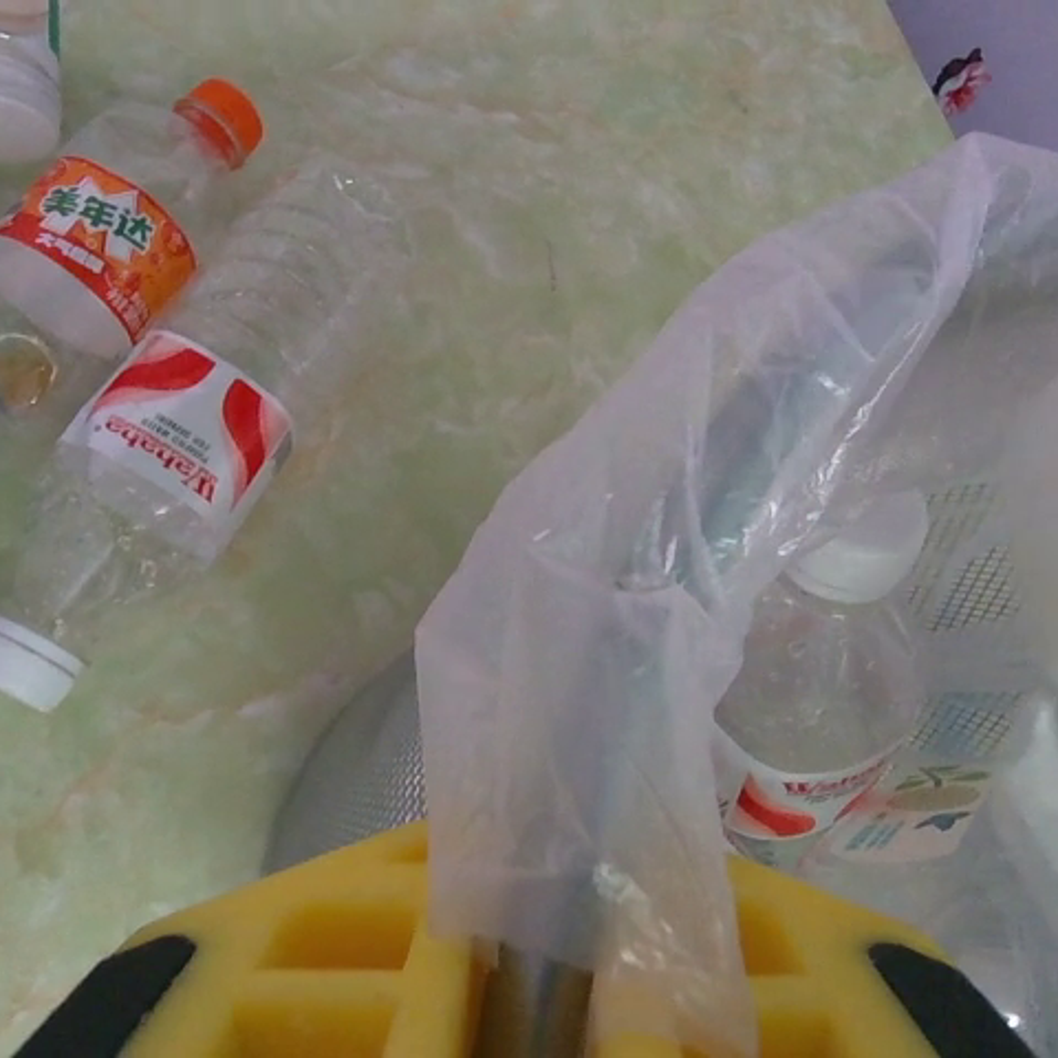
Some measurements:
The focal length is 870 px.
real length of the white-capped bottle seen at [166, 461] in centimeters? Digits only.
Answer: 22
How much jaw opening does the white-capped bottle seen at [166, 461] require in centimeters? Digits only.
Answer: 6
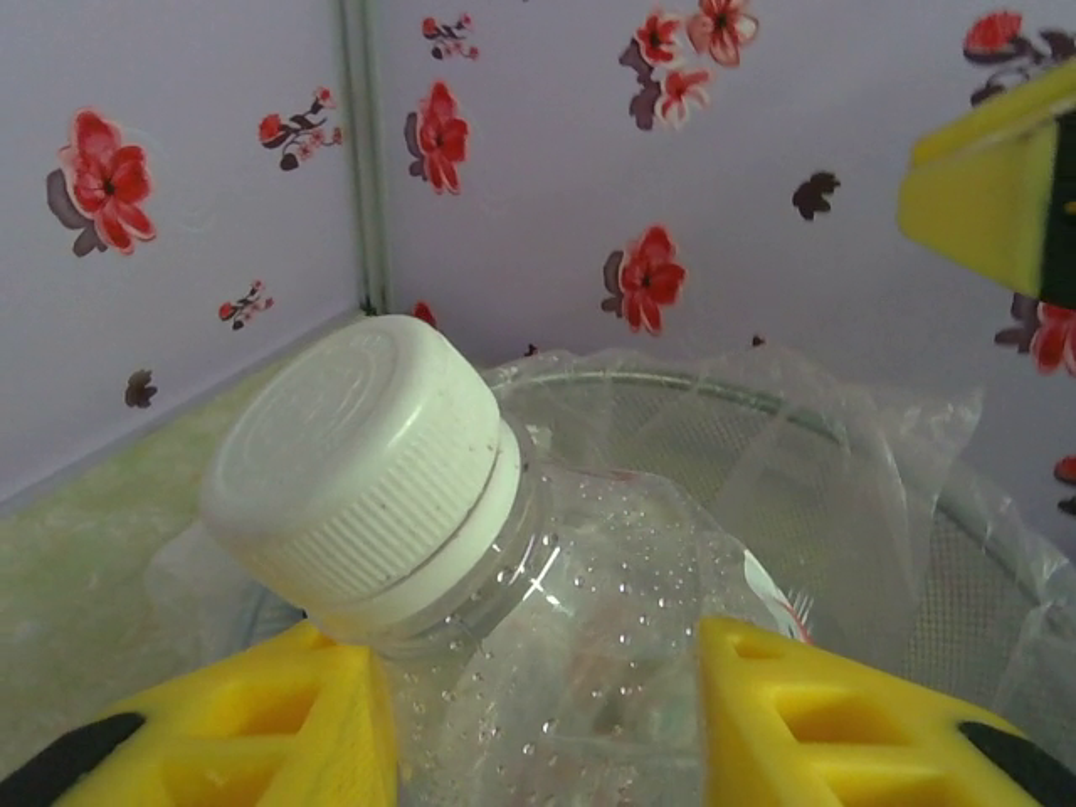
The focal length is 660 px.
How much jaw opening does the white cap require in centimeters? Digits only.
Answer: 3
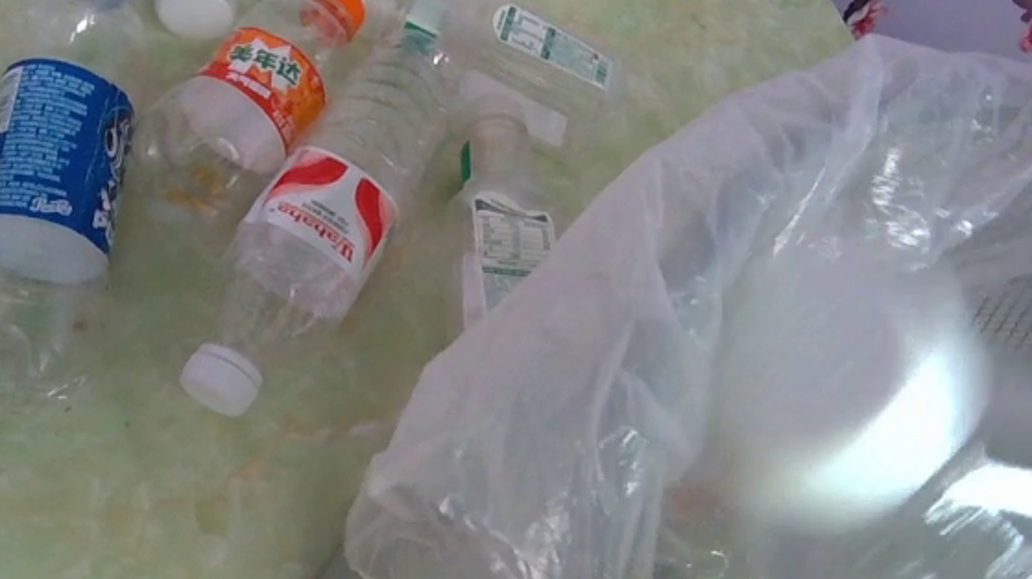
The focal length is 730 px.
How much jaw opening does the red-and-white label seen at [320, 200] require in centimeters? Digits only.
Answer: 6
